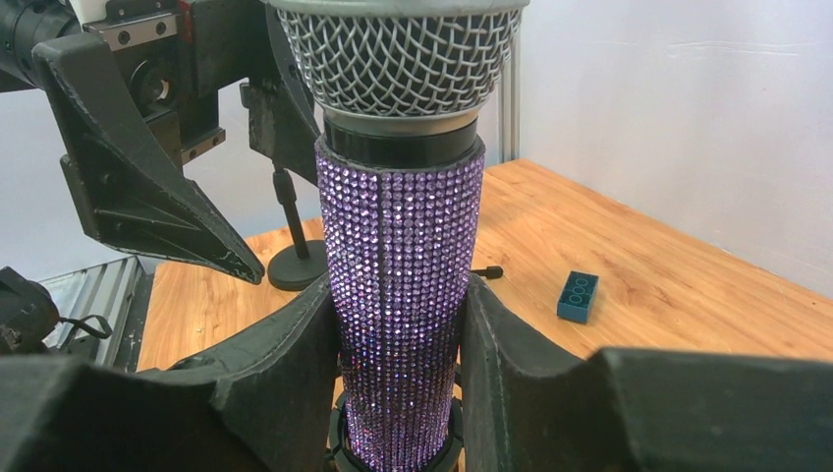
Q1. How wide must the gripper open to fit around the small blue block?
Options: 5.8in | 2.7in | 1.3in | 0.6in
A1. 1.3in

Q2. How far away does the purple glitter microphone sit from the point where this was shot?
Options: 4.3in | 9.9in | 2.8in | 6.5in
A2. 2.8in

